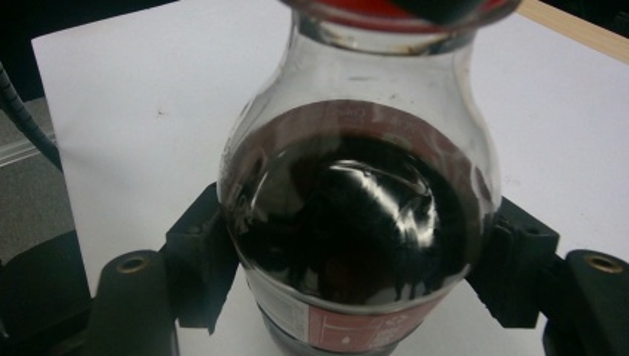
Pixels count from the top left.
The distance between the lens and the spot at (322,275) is 64mm.
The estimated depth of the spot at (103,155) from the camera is 264mm.
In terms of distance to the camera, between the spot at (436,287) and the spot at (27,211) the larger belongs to the spot at (27,211).
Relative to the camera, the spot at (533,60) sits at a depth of 340mm.
